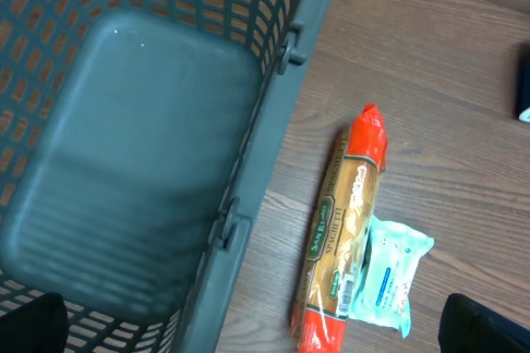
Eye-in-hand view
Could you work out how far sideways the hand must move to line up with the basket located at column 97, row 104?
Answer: Around 18.9 centimetres to the left.
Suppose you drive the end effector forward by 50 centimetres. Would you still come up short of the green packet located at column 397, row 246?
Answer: No.
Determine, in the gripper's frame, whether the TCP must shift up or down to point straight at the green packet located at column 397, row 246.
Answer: The gripper should go down.
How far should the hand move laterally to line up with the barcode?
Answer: Close to 10.9 centimetres to the right.
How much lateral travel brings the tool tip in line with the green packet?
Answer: Best guess: 17.8 centimetres to the right.
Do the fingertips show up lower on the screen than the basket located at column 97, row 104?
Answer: Yes.
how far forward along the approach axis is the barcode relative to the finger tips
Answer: The barcode is 22.7 centimetres ahead.
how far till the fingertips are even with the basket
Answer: The basket is 37.1 centimetres ahead.
